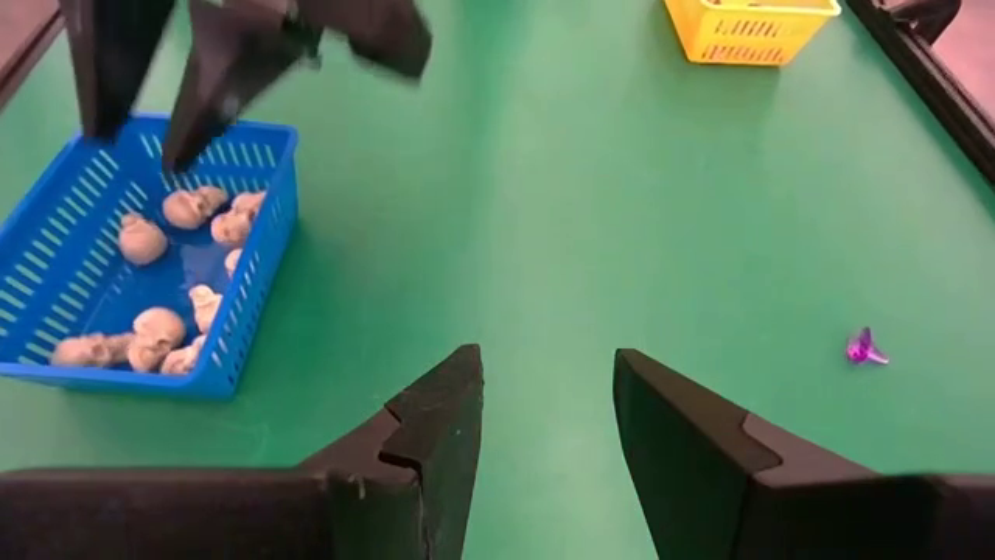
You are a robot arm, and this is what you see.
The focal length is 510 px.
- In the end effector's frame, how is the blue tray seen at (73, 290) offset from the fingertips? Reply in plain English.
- In the end effector's own frame, reaching the blue tray seen at (73, 290) takes a move of 230 millimeters to the left, 37 millimeters down and 141 millimeters forward.
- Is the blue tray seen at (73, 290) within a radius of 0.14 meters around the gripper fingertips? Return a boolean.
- False
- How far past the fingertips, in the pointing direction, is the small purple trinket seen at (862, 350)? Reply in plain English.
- Ignoring sideways offset, the small purple trinket seen at (862, 350) is ahead of the fingertips along the tool axis by 161 millimeters.
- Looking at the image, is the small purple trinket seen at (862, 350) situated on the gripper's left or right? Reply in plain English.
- The lateral correction needed for the small purple trinket seen at (862, 350) is to the right.
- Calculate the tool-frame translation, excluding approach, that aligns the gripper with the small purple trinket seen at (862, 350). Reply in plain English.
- In the end effector's frame, pointing the fingers straight at the small purple trinket seen at (862, 350) calls for a shift of 196 millimeters to the right and 82 millimeters down.
